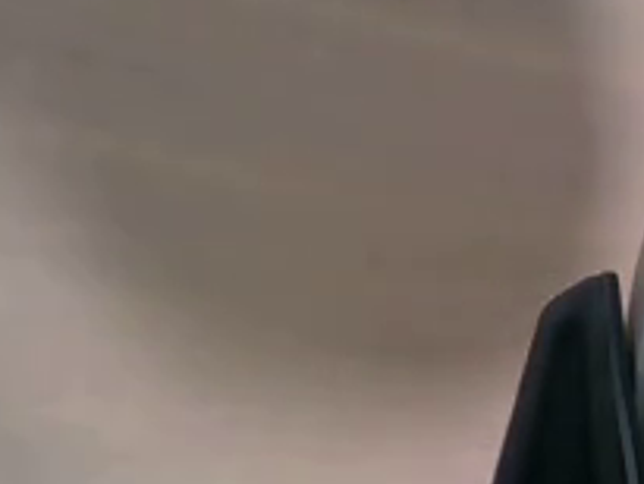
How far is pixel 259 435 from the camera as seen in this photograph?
166mm

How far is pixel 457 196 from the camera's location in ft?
0.642

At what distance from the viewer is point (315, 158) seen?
0.182 metres

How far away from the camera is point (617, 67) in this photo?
22.4 cm

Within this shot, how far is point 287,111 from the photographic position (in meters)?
0.182

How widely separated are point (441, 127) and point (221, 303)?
0.186 feet

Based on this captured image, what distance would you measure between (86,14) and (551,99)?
9.1 centimetres

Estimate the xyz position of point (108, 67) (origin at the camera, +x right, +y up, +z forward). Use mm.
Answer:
(-30, 25, 168)

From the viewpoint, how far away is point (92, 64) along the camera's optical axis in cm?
16.7

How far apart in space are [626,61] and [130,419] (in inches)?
5.29

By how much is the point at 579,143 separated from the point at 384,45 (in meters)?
0.048

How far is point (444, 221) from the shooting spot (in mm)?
193

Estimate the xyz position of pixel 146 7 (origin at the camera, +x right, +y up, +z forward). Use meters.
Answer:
(-0.025, 0.035, 0.173)

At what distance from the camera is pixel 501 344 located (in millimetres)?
194

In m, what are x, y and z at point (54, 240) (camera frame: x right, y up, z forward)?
(-0.036, 0.000, 0.158)

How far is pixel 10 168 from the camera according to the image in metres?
0.158
